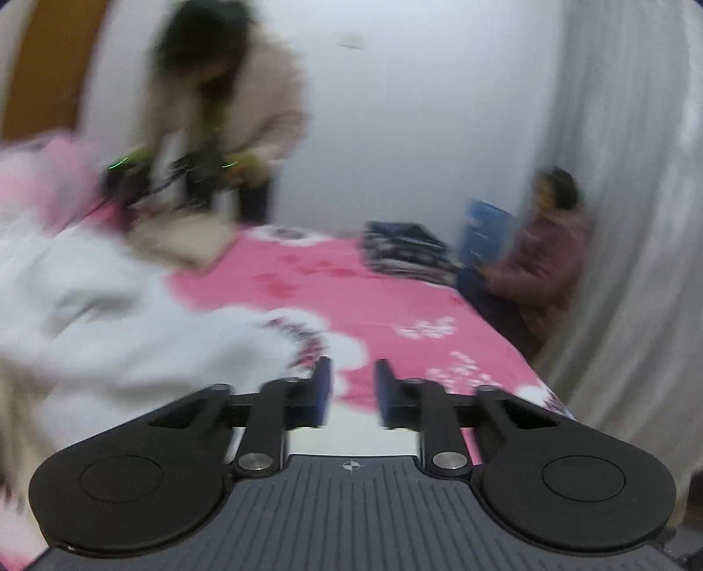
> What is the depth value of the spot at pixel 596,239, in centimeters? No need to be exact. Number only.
122
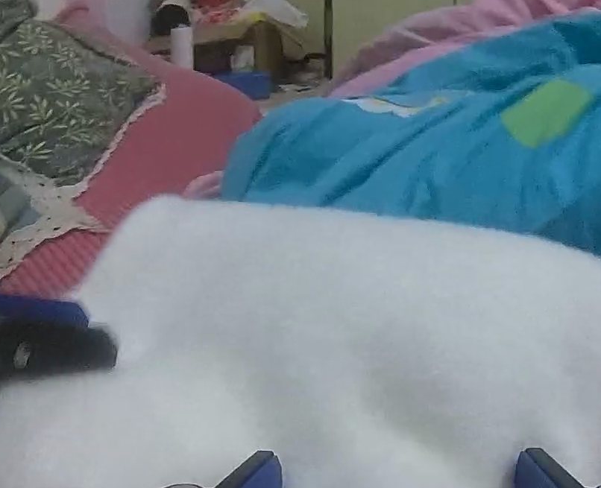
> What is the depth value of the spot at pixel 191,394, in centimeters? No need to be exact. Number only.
17
